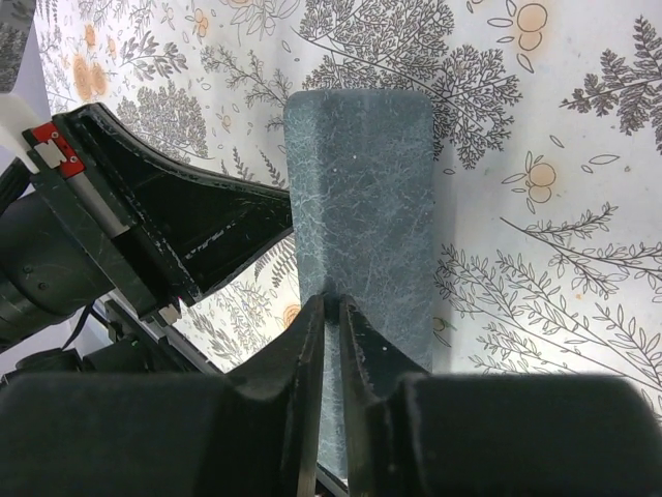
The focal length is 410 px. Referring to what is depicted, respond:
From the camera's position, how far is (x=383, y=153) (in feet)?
0.498

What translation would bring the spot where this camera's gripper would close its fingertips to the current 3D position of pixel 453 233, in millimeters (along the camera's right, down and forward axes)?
(60, -29, 50)

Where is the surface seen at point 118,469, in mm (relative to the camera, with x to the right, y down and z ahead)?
(-16, 16, 29)

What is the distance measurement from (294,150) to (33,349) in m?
0.477

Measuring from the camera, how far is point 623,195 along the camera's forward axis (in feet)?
0.492

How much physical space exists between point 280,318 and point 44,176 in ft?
0.624

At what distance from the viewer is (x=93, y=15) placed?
0.370 m

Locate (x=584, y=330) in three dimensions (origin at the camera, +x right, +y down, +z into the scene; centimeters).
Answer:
(10.7, 3.3, 17.2)

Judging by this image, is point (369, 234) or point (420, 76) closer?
point (369, 234)

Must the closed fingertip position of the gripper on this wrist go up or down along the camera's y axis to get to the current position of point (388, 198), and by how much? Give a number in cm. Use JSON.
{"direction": "up", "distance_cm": 4.1}

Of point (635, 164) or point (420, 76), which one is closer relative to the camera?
point (635, 164)

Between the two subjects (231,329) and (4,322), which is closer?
(4,322)

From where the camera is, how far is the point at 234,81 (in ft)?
0.889

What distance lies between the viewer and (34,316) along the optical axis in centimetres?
17.6

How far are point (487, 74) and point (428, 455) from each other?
6.91 inches

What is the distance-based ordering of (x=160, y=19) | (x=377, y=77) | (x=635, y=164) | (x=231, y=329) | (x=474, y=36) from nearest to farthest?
(x=635, y=164) < (x=474, y=36) < (x=377, y=77) < (x=160, y=19) < (x=231, y=329)

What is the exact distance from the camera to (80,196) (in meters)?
0.162

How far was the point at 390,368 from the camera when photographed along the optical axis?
0.264 feet

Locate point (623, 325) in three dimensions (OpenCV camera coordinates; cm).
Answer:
(11.7, 2.9, 16.2)

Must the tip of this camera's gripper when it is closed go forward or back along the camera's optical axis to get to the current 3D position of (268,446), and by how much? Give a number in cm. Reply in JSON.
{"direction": "back", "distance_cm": 10.8}

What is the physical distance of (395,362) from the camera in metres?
0.084

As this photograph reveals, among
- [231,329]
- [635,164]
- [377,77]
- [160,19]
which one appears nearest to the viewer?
[635,164]

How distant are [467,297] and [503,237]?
1.46 inches

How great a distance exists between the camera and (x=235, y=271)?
20.9 cm

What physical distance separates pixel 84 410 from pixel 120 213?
15.8 cm

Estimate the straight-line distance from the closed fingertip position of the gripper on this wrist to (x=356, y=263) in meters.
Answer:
0.019

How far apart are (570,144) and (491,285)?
7.1 centimetres
